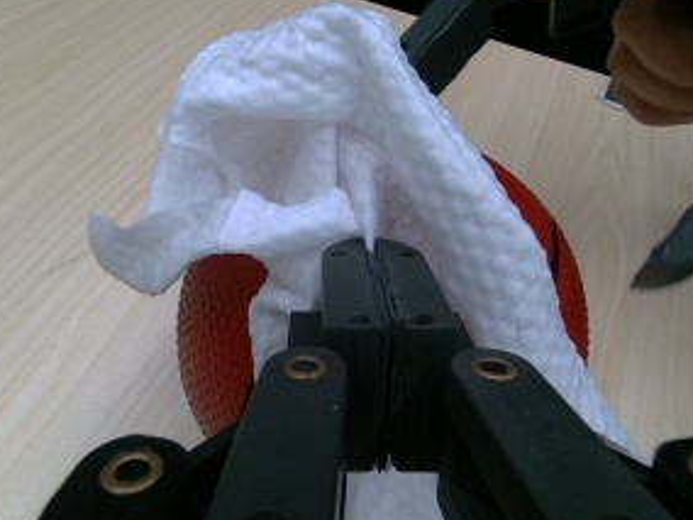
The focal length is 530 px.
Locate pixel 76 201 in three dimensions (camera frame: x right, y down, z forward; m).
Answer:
(-0.142, -0.031, 0.273)

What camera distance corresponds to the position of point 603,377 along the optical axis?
9.69 inches

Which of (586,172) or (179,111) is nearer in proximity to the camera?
(179,111)

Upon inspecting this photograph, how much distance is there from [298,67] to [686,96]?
16.3cm

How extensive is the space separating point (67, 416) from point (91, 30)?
0.971 feet

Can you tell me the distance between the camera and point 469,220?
98mm

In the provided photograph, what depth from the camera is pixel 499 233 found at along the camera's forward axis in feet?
0.319

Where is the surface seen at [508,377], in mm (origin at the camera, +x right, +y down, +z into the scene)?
(22, 16, 72)

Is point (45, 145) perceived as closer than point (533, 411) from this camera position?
No

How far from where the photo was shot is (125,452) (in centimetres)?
6.0

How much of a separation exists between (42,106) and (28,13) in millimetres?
120

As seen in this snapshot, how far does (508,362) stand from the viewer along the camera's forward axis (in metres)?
0.075

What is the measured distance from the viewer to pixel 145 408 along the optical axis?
0.209 metres

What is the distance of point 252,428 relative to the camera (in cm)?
6.0

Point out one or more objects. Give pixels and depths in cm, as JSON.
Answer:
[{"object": "ball", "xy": [215, 321], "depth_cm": 13.3}, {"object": "wipe", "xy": [345, 125], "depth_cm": 11.2}]

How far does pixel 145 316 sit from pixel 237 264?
0.409ft

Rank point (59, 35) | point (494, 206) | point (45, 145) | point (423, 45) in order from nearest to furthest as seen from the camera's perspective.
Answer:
1. point (494, 206)
2. point (423, 45)
3. point (45, 145)
4. point (59, 35)

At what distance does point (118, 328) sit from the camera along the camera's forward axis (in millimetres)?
230
